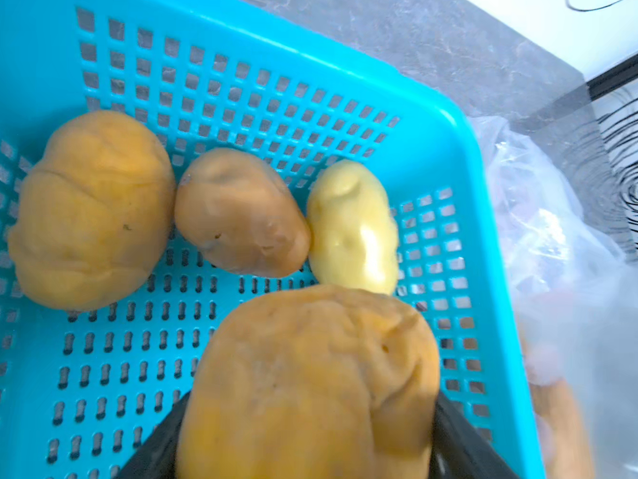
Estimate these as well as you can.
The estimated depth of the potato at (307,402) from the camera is 6.9 cm.
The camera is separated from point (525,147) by 35.5 cm.
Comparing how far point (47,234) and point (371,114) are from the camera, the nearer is point (47,234).
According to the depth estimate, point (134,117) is 15.7 cm from the camera.
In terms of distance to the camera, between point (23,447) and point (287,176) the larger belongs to point (287,176).
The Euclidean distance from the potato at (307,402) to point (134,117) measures 15.5 cm.
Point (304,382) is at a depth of 7.1 cm.
